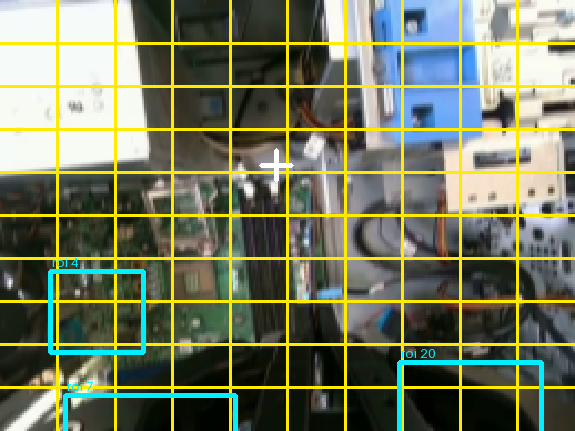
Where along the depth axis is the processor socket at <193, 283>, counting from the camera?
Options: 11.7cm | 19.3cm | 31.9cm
31.9cm
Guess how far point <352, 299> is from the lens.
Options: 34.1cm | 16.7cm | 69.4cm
34.1cm
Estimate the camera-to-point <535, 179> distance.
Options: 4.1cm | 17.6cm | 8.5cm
17.6cm
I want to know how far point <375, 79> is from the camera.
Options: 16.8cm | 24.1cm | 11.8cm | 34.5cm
16.8cm
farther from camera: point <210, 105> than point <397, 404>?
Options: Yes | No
Yes
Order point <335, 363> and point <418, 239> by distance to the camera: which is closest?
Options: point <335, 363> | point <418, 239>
point <335, 363>
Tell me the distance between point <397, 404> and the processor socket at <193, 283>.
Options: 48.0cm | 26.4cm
26.4cm
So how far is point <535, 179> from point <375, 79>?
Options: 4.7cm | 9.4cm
9.4cm
